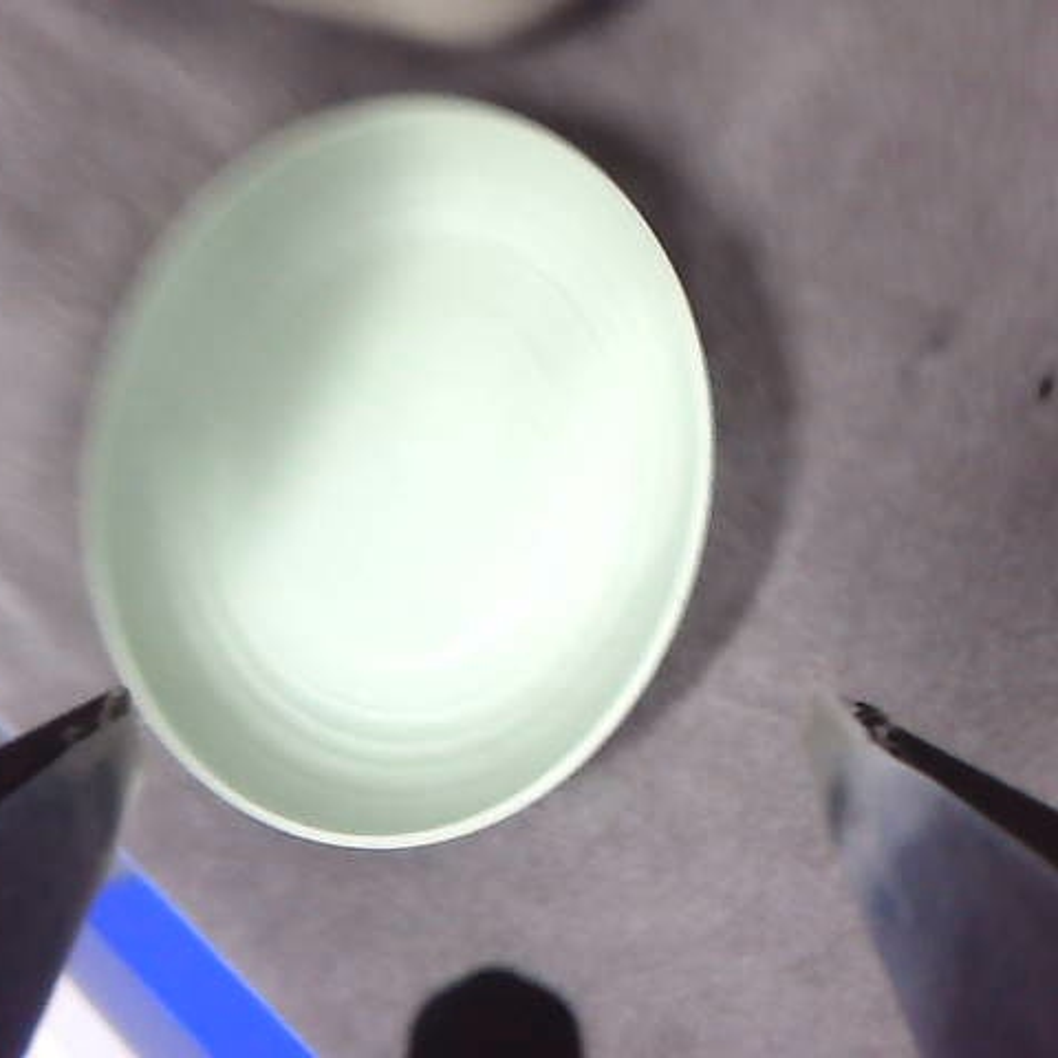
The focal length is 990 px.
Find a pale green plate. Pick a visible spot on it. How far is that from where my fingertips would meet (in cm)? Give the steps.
Where the fingertips would meet: pixel (477, 717), depth ≈ 13.4 cm
Pale green plate: pixel (400, 461), depth ≈ 28.5 cm
Forward = object depth - fingertip depth = 28.5 - 13.4 = 15.1 cm
Right of the fingertips ≈ -2.2 cm
Down from the fingertips ≈ -4.4 cm
Straight-line distance = √(forward² + right² + down²) = √(15.1² + (-2.2)² + (-4.4)²) = 15.9 cm
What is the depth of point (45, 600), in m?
0.360
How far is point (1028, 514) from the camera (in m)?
0.210
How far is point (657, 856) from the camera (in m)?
0.247
